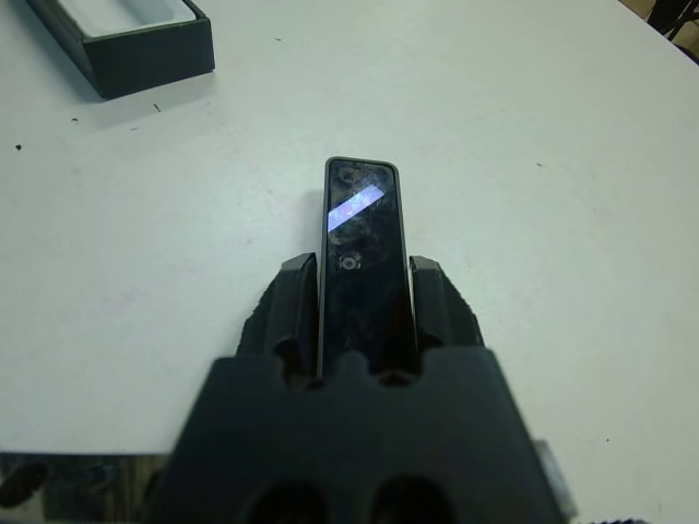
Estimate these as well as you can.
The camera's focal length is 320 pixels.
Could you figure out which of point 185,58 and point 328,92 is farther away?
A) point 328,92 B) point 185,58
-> A)
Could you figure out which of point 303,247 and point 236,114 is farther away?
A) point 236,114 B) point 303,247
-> A)
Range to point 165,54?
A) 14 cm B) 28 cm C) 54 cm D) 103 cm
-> A)
